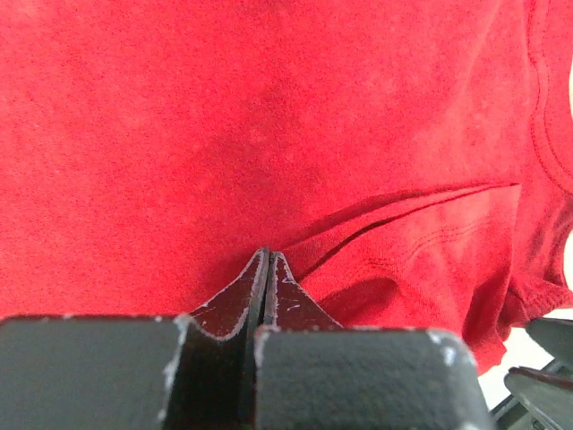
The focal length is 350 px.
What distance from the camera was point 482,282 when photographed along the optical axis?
0.198 m

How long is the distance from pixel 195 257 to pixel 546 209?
8.25 inches

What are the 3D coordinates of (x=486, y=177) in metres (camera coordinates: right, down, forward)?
(0.107, -0.021, 0.185)

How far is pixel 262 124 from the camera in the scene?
5.17 inches

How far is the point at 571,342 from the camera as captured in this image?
0.167 metres

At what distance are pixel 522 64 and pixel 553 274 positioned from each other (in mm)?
152

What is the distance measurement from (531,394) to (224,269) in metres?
0.139

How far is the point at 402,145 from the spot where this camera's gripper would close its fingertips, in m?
0.077

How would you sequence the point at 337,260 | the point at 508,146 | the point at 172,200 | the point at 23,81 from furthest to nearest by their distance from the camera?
the point at 508,146 → the point at 337,260 → the point at 172,200 → the point at 23,81

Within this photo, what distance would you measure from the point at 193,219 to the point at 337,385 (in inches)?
4.42

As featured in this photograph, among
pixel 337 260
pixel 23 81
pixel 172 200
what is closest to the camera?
pixel 23 81

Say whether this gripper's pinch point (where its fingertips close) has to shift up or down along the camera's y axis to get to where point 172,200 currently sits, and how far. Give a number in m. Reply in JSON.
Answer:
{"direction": "up", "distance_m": 0.024}

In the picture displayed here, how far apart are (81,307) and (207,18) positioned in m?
0.112

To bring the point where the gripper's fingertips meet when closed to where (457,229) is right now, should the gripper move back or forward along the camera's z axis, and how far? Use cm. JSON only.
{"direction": "forward", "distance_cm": 3.3}

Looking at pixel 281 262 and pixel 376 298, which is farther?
pixel 376 298

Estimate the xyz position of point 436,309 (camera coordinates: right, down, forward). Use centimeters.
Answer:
(7.8, 4.7, 17.9)

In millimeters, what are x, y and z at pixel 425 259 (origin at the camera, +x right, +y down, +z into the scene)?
(71, 21, 177)

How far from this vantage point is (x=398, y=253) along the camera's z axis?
0.167 m

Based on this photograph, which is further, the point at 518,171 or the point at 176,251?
the point at 518,171

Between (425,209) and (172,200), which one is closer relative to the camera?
(172,200)

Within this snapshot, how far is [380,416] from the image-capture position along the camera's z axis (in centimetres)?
2.9

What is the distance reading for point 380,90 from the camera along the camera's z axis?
144 millimetres

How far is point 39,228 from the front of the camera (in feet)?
0.380

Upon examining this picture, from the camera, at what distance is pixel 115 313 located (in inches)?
5.33

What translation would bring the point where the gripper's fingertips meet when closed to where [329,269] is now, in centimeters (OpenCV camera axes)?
(2.6, 0.6, 1.1)

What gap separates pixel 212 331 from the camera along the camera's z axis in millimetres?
69
